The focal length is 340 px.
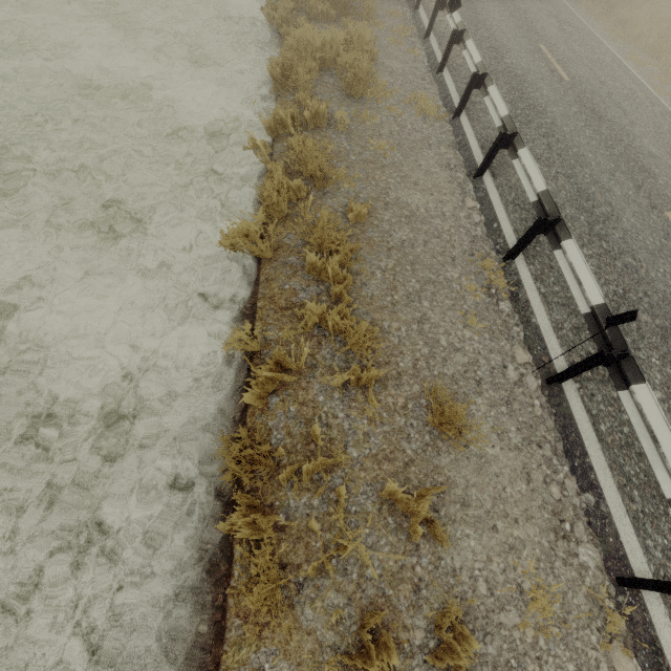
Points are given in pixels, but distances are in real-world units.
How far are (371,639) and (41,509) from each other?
313cm

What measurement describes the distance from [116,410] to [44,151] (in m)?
4.78

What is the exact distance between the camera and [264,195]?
15.1 ft

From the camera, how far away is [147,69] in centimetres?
703

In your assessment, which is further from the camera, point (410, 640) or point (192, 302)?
point (192, 302)

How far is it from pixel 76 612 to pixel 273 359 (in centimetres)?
267

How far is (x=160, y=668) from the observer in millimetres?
2656

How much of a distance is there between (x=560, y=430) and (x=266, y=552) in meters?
3.44

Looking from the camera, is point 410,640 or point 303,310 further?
point 303,310

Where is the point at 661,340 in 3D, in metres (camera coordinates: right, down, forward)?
(4.52, 0.07, 4.66)

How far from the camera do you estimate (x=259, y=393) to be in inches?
140

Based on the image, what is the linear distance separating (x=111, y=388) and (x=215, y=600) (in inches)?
94.4

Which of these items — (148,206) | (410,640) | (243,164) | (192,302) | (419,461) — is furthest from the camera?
(243,164)

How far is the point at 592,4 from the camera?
14.9 m

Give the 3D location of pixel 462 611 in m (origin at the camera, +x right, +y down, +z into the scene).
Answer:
(1.06, 2.30, 2.79)

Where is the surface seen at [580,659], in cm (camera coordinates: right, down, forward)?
(209, 277, 286)

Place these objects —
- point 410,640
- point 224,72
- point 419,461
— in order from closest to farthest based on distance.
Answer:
point 410,640 → point 419,461 → point 224,72

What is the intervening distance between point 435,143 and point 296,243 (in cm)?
410

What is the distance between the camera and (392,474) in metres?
3.34

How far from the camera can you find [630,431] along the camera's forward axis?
3879mm

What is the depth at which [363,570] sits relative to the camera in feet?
9.48

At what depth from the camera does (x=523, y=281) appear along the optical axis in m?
4.89

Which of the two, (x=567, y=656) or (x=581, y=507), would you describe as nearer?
(x=567, y=656)
